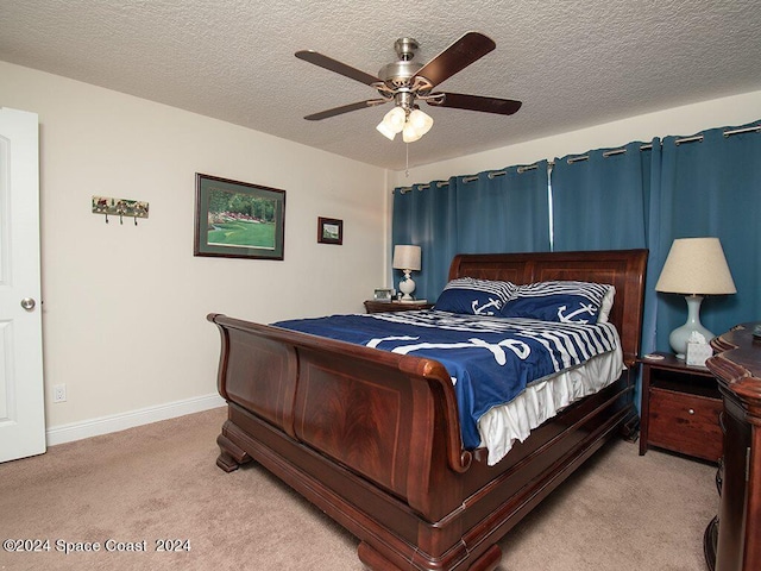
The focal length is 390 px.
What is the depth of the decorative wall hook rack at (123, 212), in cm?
282.2
